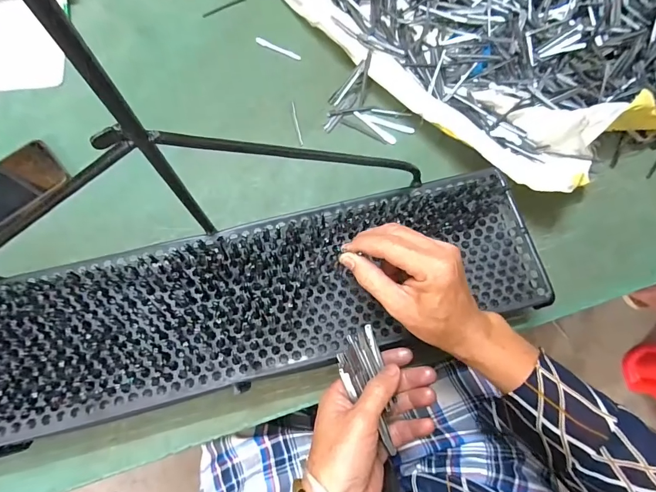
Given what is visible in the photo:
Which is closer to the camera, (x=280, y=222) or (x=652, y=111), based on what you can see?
(x=280, y=222)

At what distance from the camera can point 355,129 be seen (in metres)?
0.480

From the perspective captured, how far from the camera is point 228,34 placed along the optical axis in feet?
1.721

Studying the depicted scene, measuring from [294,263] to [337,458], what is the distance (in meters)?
0.166

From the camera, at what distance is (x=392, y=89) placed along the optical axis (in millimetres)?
470

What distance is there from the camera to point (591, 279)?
427 mm

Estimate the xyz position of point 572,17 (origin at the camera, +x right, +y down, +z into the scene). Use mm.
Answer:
(317, -296, 486)

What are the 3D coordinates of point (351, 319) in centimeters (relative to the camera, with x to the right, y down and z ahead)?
(2.2, 6.8, 34.8)

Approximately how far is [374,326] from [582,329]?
92.4cm

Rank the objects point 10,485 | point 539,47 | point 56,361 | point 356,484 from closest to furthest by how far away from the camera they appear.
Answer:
point 356,484 < point 56,361 < point 10,485 < point 539,47

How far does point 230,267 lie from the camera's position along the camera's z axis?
354mm

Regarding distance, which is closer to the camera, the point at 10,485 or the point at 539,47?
the point at 10,485

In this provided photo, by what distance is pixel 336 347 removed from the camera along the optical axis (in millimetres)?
338

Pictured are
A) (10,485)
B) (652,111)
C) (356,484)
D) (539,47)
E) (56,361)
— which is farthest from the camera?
(539,47)

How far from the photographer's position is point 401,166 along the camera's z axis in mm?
350

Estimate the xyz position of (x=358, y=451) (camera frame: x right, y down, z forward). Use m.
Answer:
(0.022, 0.145, 0.264)

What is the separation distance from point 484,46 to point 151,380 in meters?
0.544

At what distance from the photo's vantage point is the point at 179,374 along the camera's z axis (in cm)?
32.6

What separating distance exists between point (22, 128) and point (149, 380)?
0.402 metres

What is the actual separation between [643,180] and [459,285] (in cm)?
36.5

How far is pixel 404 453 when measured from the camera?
1.248ft

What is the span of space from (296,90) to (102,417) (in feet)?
1.387

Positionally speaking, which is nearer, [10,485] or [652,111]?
[10,485]
